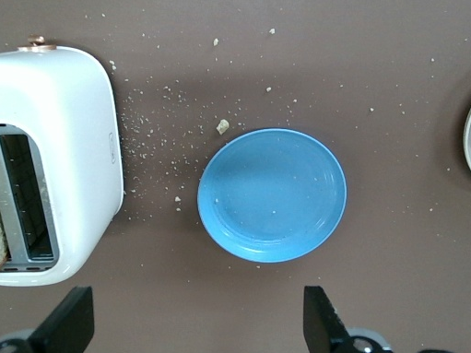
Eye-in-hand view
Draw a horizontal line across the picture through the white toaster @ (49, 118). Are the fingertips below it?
Yes.
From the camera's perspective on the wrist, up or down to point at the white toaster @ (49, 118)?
Up.
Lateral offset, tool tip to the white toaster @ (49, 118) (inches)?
Left: 5.4 inches.
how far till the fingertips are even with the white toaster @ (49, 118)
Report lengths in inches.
5.6 inches.
